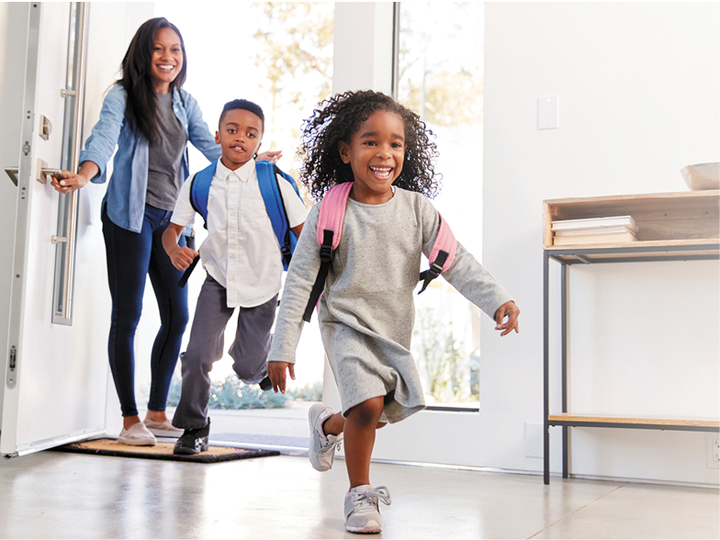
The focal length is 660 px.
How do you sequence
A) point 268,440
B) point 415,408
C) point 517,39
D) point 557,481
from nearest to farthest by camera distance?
point 415,408 → point 557,481 → point 517,39 → point 268,440

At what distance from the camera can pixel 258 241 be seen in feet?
7.90

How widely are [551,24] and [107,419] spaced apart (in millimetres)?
2537

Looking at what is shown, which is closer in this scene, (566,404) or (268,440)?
(566,404)

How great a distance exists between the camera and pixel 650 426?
2012 millimetres

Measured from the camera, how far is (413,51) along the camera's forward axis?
2.96 metres

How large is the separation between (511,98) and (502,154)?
0.23 meters

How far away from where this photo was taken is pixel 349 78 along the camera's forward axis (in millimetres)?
2824

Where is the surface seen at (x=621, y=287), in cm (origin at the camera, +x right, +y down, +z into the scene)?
(94, 6, 238)

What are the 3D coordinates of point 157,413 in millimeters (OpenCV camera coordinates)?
(-853, 605, 2773)

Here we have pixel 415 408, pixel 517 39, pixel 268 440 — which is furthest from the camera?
pixel 268 440

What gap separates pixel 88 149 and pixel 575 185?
1861 mm

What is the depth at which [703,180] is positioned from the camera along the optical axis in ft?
6.83

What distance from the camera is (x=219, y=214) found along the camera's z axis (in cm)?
243

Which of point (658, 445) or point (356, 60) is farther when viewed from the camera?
point (356, 60)

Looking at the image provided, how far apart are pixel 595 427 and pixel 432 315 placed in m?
0.83

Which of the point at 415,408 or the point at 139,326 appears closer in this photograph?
the point at 415,408

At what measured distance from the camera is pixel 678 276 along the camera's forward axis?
7.58ft

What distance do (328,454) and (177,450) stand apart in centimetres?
91

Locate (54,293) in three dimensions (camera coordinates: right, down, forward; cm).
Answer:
(-114, 9, 246)

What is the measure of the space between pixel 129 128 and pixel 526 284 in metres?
1.69

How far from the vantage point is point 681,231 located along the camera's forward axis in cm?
232

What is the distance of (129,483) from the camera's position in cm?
184
